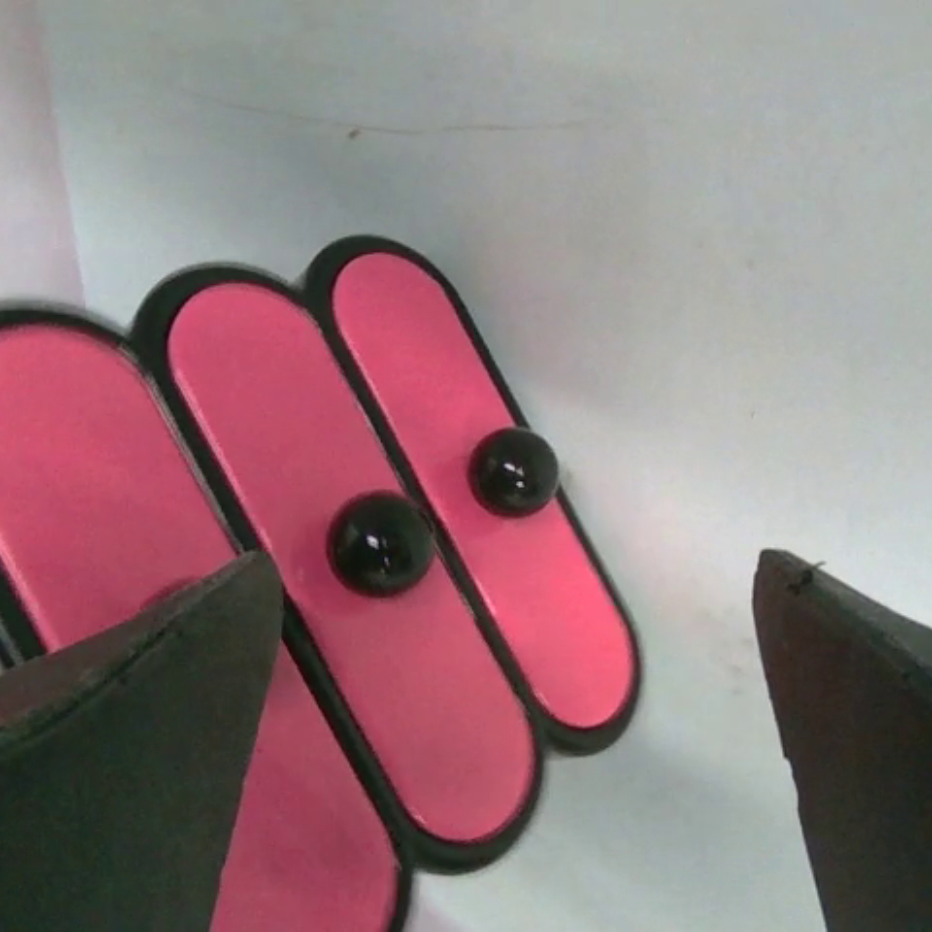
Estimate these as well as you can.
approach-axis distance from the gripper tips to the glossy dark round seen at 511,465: 9.3 centimeters
